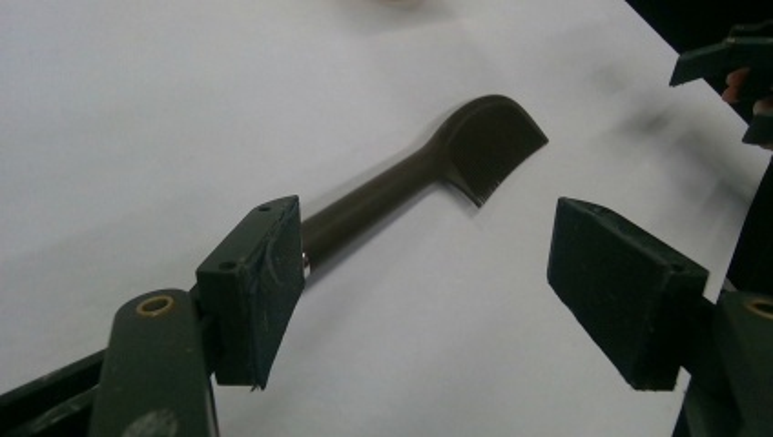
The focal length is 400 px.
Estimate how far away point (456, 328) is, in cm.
18.5
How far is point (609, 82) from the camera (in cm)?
36.2
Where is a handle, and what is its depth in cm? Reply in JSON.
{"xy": [340, 223], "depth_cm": 16.7}
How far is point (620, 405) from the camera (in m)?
0.205
